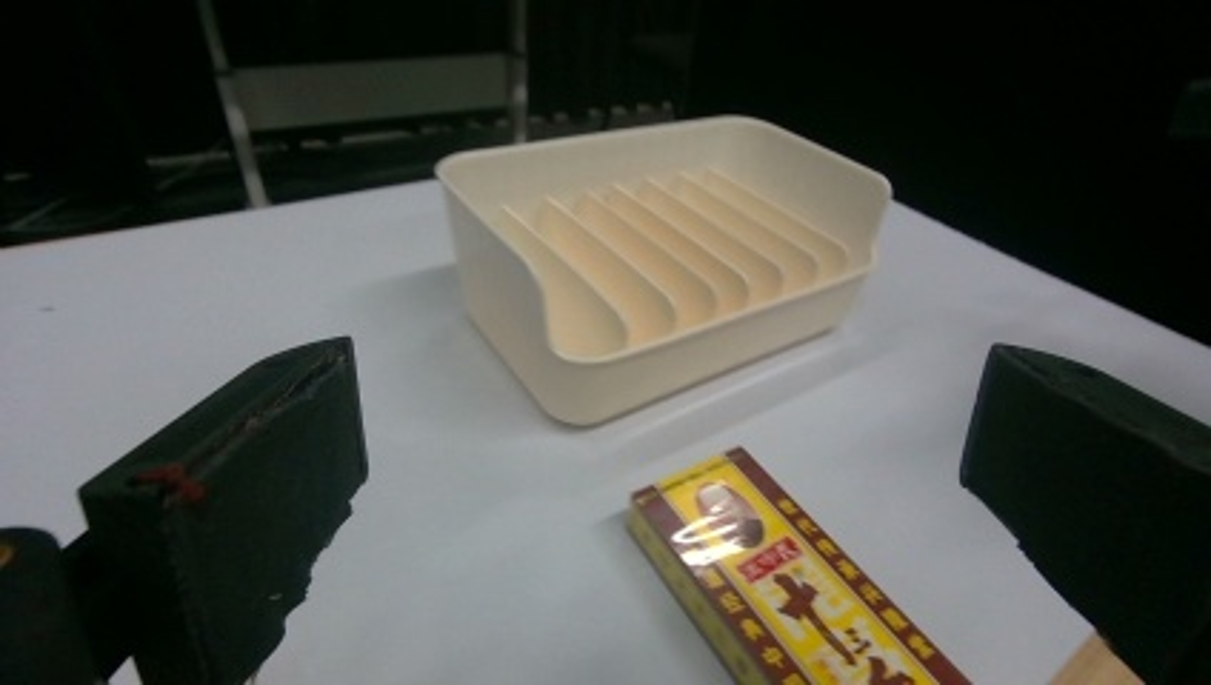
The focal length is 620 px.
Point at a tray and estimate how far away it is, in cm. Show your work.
Pixel: (666, 241)
Edge pixels: (464, 297), (874, 238)
Apparent size = sqrt((874 - 464)^2 + (297 - 238)^2) = 414 px
True size ≈ 24.6 cm
Depth = focal length * true size / apparent size = 620 * 24.6 / 414 = 36.8 cm
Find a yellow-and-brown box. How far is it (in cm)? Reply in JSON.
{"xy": [801, 623], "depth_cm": 21.2}
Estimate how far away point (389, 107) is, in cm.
176.9
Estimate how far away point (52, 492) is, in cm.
25.4
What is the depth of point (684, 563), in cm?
22.7
